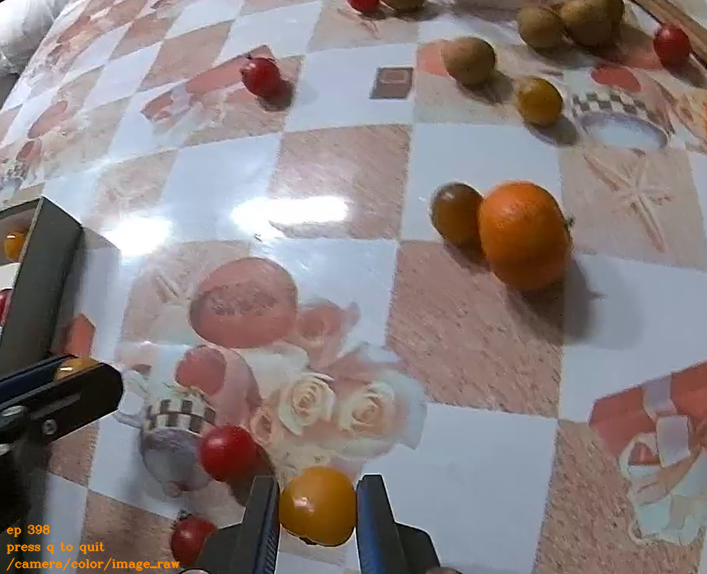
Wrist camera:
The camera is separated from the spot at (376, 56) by 24.0 cm.
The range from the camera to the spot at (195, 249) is 21.8 cm.
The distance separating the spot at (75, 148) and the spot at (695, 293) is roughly 37.9 cm.
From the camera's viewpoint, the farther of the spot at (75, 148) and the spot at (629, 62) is the spot at (75, 148).
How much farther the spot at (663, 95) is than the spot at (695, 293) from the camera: 3.7 cm.
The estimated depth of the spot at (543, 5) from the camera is 21.5 cm.
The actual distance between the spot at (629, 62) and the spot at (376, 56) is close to 13.8 cm.
